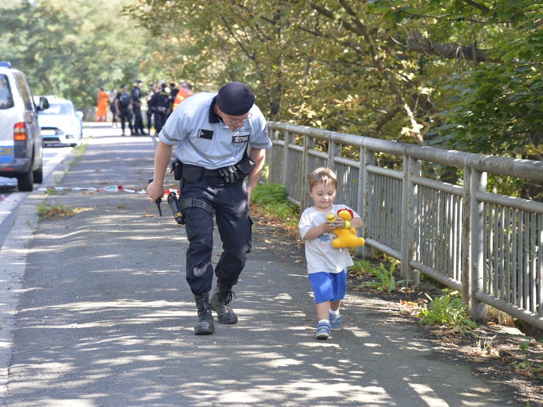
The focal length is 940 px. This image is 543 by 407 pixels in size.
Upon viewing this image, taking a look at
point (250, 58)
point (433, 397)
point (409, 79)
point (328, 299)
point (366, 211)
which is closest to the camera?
point (433, 397)

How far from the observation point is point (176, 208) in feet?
20.1

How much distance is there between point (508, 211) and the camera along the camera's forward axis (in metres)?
5.89

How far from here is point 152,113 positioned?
38612 millimetres

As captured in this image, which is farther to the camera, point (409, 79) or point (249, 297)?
point (409, 79)

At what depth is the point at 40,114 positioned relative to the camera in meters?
30.3

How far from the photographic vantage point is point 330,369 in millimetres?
5229

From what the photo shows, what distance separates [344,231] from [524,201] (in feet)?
3.70

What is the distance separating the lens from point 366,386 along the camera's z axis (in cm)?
492

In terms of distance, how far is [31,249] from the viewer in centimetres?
971

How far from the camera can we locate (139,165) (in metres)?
21.2

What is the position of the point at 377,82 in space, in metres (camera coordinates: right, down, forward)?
(1.56, -1.77, 13.81)

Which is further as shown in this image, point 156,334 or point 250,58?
point 250,58

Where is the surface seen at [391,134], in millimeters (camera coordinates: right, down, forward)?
(1693, -971, 13306)

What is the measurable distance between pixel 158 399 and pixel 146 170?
50.5 ft

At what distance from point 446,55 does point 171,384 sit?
28.2 feet

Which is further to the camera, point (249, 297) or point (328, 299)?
point (249, 297)

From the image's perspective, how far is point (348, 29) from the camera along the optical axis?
13168 mm

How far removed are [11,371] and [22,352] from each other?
0.42m

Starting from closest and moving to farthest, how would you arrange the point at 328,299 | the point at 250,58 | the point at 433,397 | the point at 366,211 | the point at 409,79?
the point at 433,397, the point at 328,299, the point at 366,211, the point at 409,79, the point at 250,58

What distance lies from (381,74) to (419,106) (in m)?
0.90

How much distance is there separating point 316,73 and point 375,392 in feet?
36.8

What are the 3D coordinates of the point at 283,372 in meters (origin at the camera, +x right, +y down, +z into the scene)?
(0.07, 0.92, 5.14)
